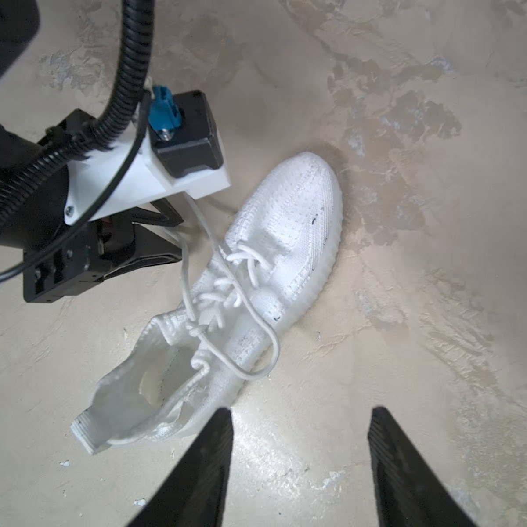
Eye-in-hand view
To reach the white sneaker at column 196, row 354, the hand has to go left.
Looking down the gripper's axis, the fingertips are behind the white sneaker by 8.7 cm.
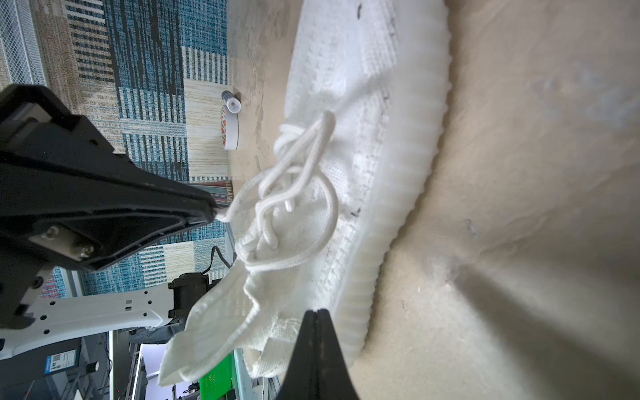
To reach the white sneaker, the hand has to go right.
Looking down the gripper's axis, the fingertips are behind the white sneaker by 3.6 cm.
